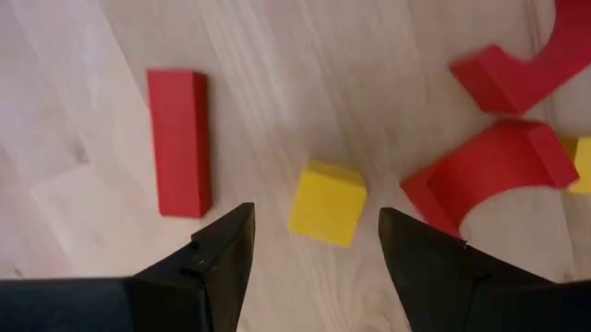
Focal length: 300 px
Q1. Going from the bottom of the image toward the top, which do you get to later: the small yellow block at [328, 203] or the long red block at [179, 143]?
A1. the long red block

Q2. Which side edge, right or left, could the long red block at [179, 143] reach with the shorter sideways trip?
A2. left

Q3. With zero at the image's left edge, would a horizontal ruler reading at the long red block at [179, 143] exceed one at the small yellow block at [328, 203]?
A3. no

